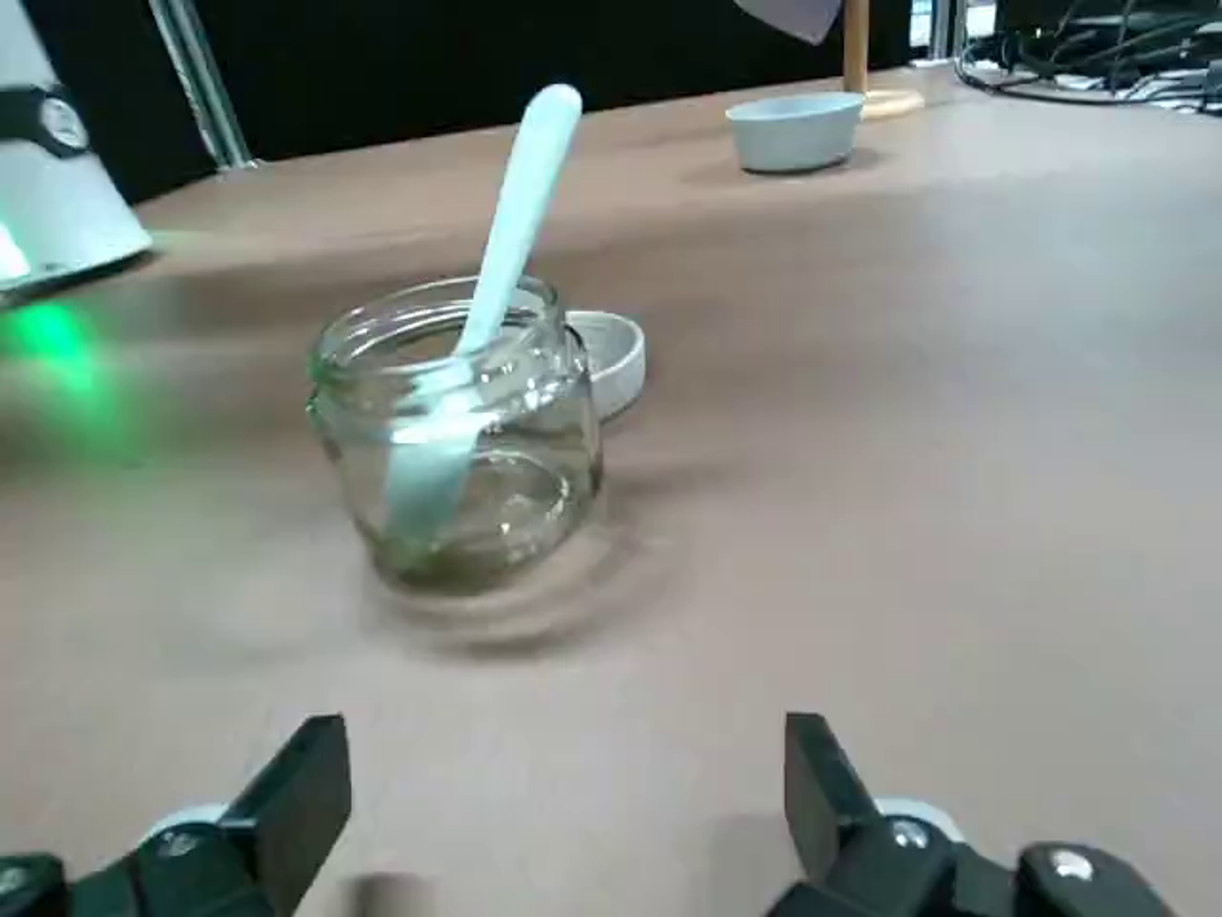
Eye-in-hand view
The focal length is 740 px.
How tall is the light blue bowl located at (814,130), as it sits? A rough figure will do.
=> Its top is 4 cm up.
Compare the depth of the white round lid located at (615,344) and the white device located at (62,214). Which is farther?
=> That would be the white device.
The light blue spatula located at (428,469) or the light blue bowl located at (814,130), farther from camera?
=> the light blue bowl
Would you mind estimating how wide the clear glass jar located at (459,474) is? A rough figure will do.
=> About 8 cm, judging by the image.
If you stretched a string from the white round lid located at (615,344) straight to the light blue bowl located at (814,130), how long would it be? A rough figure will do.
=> roughly 40 cm
